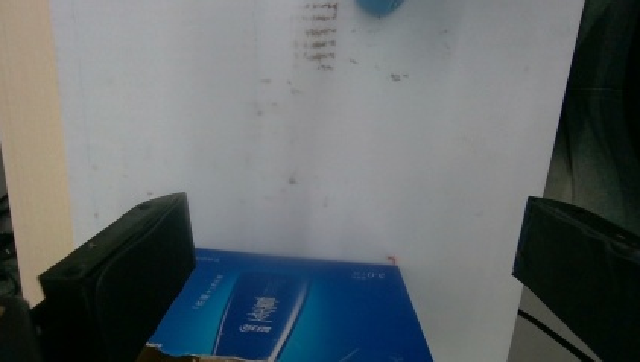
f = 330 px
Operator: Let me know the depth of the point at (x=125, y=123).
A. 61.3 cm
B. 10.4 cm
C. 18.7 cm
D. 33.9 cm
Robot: D.
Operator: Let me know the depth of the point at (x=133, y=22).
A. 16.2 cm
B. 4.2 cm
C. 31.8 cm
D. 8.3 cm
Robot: C.
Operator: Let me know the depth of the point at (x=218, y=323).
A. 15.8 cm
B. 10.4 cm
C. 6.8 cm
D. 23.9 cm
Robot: D.
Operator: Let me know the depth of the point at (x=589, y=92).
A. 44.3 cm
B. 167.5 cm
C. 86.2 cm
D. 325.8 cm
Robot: A.
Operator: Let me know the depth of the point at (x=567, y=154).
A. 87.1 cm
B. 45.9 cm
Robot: B.
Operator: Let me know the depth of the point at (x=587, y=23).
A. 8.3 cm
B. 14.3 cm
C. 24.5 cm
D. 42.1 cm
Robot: D.
